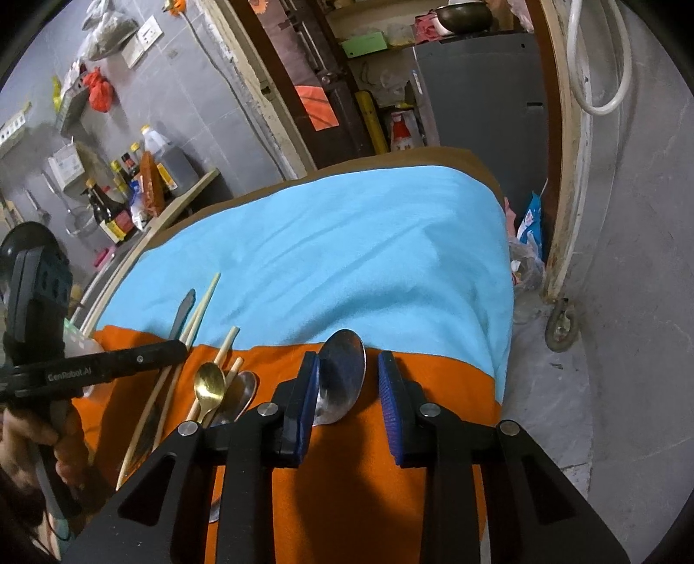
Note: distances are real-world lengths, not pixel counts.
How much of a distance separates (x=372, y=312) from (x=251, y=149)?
0.64 m

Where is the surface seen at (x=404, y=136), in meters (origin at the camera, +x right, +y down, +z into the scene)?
(0.330, -0.843, 1.274)

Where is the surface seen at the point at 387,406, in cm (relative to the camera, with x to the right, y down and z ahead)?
(1.6, 4.4, 9.2)

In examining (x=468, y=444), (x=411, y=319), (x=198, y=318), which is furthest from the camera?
(x=198, y=318)

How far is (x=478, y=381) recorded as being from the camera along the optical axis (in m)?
0.11

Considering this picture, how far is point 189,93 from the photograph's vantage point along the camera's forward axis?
1.504 ft

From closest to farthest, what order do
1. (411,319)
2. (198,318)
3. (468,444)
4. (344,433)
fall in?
(468,444)
(344,433)
(411,319)
(198,318)

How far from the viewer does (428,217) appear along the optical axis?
0.15 meters

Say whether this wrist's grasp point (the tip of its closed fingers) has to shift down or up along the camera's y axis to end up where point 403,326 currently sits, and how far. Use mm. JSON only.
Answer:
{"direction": "up", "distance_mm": 18}

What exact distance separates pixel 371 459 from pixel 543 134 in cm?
108.8

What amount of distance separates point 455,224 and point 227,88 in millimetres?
641

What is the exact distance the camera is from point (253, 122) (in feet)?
1.74

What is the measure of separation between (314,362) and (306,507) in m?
0.07

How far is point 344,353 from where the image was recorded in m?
0.11

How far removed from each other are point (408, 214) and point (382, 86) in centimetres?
170.1

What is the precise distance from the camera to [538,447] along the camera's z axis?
0.05 meters

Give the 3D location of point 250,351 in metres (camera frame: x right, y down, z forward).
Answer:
(-0.058, 0.038, 0.154)

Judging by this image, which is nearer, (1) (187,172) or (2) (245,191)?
(1) (187,172)

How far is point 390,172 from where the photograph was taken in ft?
0.62

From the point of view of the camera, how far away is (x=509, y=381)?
0.69m

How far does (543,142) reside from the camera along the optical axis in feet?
2.16

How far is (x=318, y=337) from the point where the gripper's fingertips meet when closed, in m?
0.02

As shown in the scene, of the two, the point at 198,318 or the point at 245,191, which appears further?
the point at 245,191

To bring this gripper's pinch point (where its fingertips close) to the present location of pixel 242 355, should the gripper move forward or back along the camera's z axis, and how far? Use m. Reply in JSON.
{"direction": "forward", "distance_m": 0.026}

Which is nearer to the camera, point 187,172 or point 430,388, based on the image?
point 430,388

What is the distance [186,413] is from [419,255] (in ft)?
0.57

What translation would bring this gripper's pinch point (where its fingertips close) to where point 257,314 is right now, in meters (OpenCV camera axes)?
(-0.058, -0.020, 0.038)
